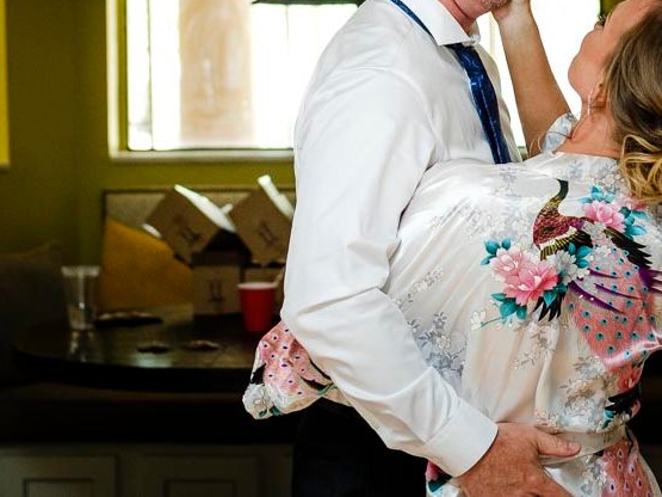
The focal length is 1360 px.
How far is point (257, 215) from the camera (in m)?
3.672
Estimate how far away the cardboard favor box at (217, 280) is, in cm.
360.2
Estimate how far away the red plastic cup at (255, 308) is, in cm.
337.9
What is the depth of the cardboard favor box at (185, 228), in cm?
386.1
